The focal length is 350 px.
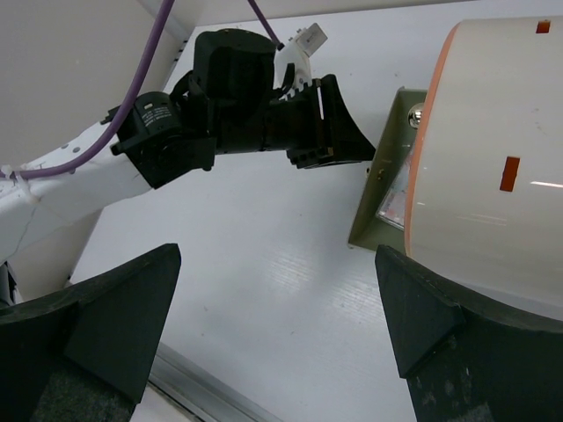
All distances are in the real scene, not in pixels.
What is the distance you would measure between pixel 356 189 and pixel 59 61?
0.68 metres

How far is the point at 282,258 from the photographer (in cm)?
54.2

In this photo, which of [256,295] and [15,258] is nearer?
[256,295]

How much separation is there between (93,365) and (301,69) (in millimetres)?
360

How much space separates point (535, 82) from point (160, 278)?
0.25 metres

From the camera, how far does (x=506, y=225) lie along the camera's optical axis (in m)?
0.22

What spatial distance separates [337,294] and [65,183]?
0.35 meters

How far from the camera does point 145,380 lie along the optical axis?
11.7 centimetres

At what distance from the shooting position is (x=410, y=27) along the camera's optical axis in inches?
23.35

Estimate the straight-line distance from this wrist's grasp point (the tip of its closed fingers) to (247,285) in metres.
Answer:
0.42

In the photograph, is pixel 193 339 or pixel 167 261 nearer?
pixel 167 261

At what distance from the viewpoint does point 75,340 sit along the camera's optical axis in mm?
79

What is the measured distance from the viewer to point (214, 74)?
297 millimetres

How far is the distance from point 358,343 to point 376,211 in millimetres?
175

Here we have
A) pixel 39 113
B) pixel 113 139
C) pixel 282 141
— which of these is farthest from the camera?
pixel 39 113

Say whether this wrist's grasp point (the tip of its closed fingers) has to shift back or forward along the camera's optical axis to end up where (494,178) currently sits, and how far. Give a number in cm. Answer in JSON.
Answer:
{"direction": "forward", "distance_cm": 7.1}

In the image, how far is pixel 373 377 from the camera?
426 millimetres

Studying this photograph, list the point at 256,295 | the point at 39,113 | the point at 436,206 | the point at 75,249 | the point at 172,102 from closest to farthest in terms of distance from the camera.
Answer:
the point at 436,206 < the point at 172,102 < the point at 256,295 < the point at 39,113 < the point at 75,249

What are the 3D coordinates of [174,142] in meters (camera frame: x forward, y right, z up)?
(0.306, -0.102, 0.058)

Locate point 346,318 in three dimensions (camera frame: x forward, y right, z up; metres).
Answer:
(0.467, 0.077, -0.149)

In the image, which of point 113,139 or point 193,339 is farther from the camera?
point 193,339

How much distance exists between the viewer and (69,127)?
757mm

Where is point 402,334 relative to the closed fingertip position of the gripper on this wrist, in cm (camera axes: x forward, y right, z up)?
(-3.5, 4.3, -2.3)

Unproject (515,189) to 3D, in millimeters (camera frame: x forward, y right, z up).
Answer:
(215, 142, 12)

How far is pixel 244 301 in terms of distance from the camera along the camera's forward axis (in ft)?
1.79

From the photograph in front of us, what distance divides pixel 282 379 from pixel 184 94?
38.7 cm

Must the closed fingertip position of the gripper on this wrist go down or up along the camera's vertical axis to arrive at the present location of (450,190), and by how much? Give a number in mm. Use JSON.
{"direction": "up", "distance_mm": 32}
